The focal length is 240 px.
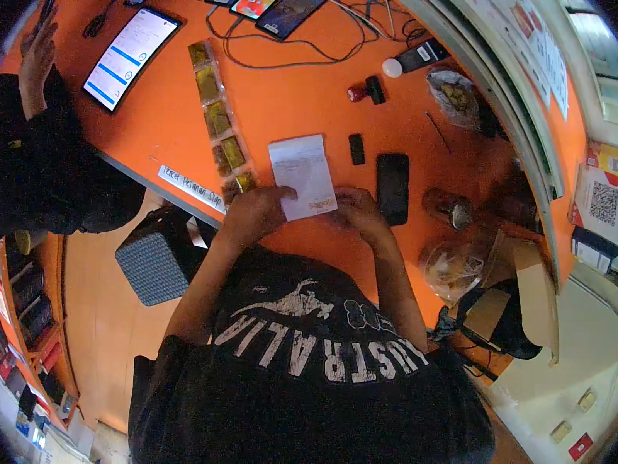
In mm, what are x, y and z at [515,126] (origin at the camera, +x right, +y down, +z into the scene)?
(254, -133, 185)

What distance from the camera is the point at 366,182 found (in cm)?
49.6

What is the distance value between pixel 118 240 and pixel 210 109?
5.015 feet

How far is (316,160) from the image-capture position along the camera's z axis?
1.481ft

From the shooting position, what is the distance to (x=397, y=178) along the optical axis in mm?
503

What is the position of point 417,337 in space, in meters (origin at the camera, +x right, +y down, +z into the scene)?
(0.218, 0.211, 0.407)

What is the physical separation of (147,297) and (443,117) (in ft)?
3.867

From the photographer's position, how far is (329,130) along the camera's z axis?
1.464 feet

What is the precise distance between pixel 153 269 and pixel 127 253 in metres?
0.129

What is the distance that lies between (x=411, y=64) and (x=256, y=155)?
0.414 meters

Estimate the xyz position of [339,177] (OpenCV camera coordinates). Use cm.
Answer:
(6.3, -11.3, 48.1)

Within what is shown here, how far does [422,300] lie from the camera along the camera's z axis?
65.9 centimetres

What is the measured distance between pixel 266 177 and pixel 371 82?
0.305 metres

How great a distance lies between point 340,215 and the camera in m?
0.465

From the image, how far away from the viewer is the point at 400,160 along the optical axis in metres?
0.492

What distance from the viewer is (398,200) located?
0.519 m

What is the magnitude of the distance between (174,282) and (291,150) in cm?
69.5

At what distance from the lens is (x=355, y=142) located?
18.24 inches
